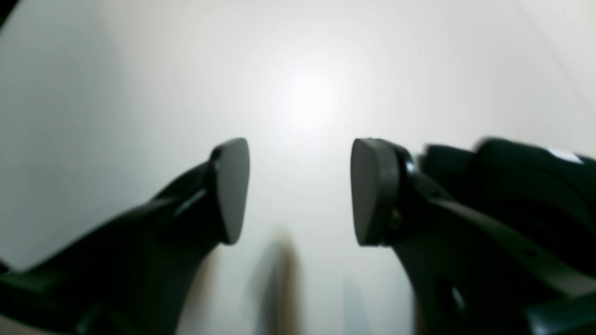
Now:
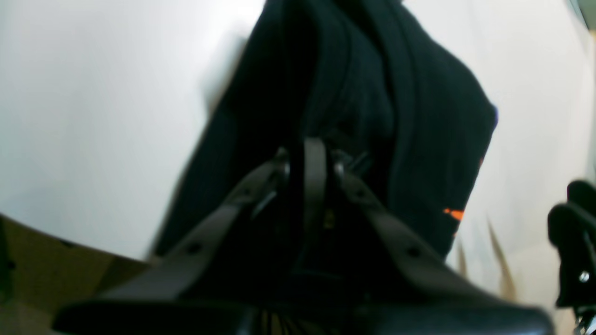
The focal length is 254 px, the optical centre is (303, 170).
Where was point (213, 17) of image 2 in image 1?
[300, 138]
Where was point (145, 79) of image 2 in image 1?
[254, 201]
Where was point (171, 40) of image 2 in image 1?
[270, 166]
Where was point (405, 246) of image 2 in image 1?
on the gripper
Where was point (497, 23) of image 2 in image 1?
[591, 57]
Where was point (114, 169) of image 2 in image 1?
[235, 283]
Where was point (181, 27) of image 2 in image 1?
[277, 153]
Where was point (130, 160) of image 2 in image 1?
[246, 273]
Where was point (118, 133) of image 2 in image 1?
[237, 251]
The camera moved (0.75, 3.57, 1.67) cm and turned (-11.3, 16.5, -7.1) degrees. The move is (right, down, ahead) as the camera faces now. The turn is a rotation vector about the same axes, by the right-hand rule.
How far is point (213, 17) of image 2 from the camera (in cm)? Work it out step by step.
Match in image 1: (300, 138)
Lens distortion: small
Without the rotation = (300, 138) rotated by (11.3, -16.5, 7.1) degrees = (230, 77)
Shift in y = 77 − 17 = 60 px
Pixels from centre = 77 − 170 = -93 px
Depth = (focal length × move down − pixels from centre × move ahead) / shift = (254 × 3.57 − (-93) × 1.67) / 60 = (906.78 − (-155.31)) / 60 = 1062.09 / 60 = 17.7 cm
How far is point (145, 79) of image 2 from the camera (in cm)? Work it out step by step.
Match in image 1: (254, 201)
Lens distortion: small
Without the rotation = (254, 201) rotated by (11.3, -16.5, 7.1) degrees = (171, 139)
Shift in y = 139 − 79 = 60 px
Pixels from centre = 139 − 170 = -31 px
Depth = (focal length × move down − pixels from centre × move ahead) / shift = (254 × 3.57 − (-31) × 1.67) / 60 = (906.78 − (-51.77)) / 60 = 958.55 / 60 = 16.0 cm
